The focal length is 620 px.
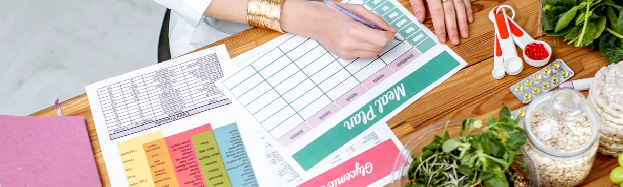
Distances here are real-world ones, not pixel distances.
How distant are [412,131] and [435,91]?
0.09m

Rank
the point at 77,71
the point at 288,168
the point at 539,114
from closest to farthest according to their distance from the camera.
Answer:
the point at 539,114 → the point at 288,168 → the point at 77,71

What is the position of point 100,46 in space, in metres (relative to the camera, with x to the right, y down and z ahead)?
(-0.79, -0.17, 2.34)

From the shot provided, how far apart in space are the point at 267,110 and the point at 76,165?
31 centimetres

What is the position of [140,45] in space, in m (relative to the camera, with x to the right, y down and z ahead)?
(-0.64, -0.18, 2.33)

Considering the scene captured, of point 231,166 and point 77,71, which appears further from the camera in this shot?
point 77,71

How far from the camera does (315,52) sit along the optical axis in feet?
3.59

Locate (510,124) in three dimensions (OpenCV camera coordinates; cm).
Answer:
(25, 4, 77)

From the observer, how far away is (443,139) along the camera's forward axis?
810 mm

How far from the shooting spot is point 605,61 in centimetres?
101

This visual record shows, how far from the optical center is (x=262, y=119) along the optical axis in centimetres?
102

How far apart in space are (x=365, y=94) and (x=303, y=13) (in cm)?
19

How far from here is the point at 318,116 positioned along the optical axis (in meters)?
1.01

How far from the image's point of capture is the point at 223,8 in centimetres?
115

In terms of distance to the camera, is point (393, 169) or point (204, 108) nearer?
point (393, 169)

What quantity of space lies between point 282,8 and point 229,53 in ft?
0.41

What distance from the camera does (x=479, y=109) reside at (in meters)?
0.99

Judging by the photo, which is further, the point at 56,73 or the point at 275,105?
the point at 56,73

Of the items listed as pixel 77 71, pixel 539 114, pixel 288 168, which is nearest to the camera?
pixel 539 114

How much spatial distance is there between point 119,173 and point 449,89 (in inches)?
21.6

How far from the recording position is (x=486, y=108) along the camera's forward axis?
993mm

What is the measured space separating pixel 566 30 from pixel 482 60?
14 centimetres

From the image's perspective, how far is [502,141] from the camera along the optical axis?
0.79m
